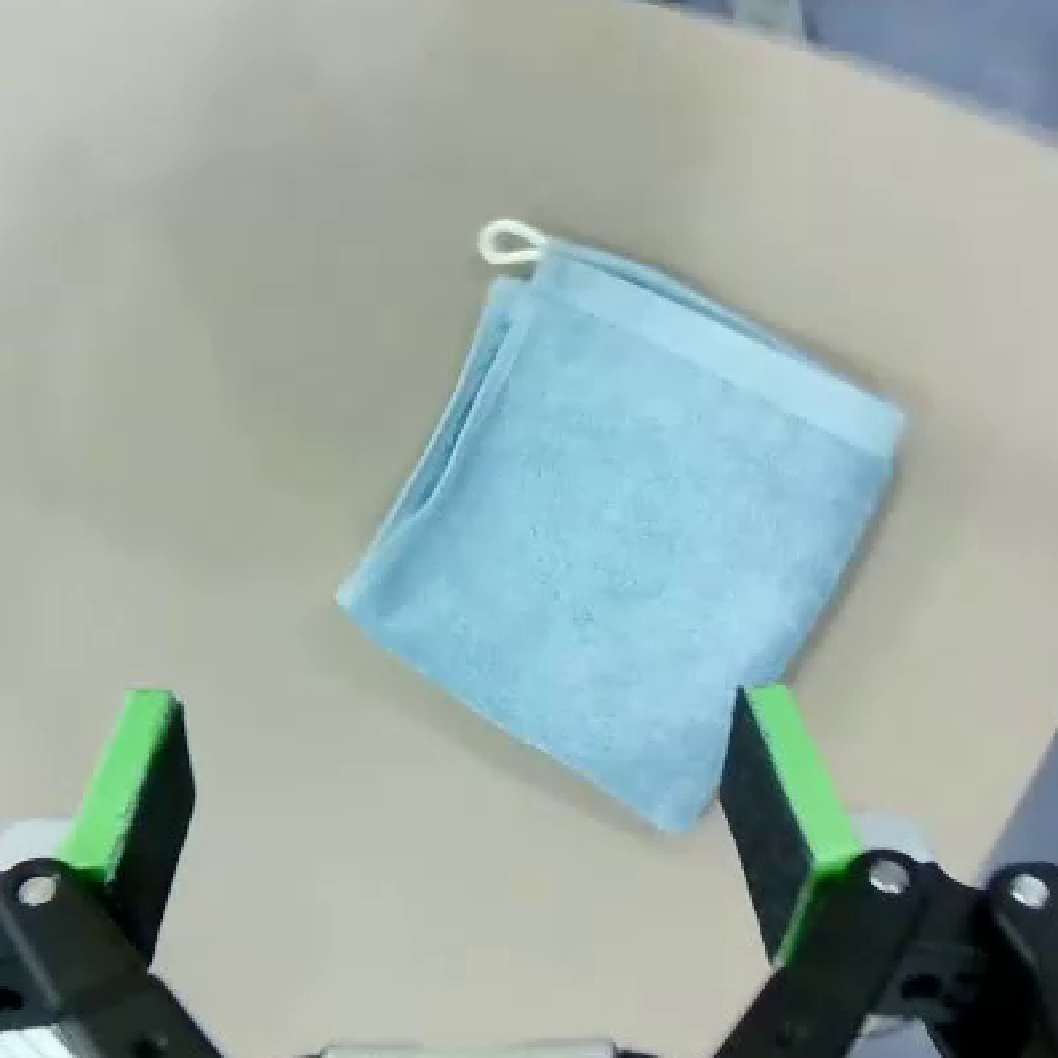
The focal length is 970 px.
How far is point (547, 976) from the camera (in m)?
0.37
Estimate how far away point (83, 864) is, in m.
0.09
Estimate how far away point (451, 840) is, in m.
0.39
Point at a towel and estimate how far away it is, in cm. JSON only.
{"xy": [640, 529], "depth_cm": 36.3}
